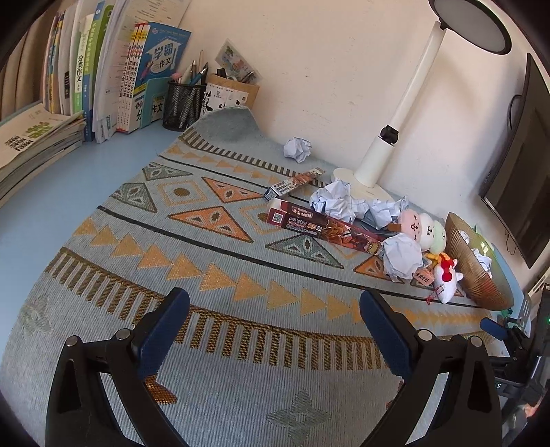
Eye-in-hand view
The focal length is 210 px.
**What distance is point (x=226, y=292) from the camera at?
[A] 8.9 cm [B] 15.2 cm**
[B]

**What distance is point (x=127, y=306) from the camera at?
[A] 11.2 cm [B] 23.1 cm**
[A]

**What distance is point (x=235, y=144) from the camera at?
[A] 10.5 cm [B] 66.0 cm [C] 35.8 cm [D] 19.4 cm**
[C]

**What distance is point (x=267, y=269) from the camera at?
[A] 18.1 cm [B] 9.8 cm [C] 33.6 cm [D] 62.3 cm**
[A]

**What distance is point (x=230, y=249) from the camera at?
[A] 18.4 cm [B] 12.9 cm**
[A]

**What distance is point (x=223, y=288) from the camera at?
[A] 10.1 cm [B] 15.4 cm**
[B]

